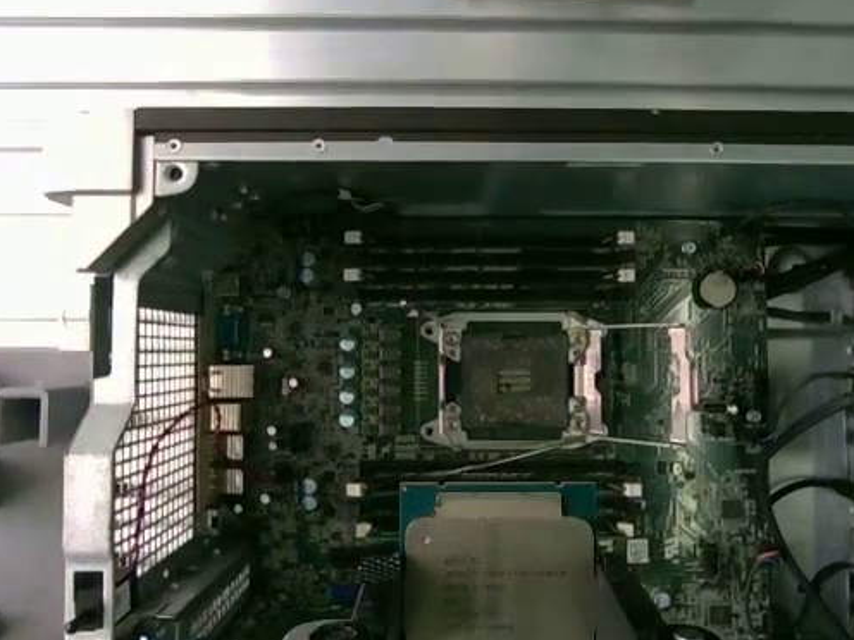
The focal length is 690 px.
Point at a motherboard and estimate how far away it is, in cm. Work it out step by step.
Location: (424, 351)
Edges: (211, 421), (758, 440)
Span in the image = √((758 − 211)² + (440 − 421)²) = 547 px
Physical span ≈ 29.6 cm
Distance = focal length × physical span / span in the image = 690 × 29.6 / 547 = 37.3 cm
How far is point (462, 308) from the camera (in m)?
0.381
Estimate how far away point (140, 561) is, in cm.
28.0
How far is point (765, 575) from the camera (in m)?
0.378
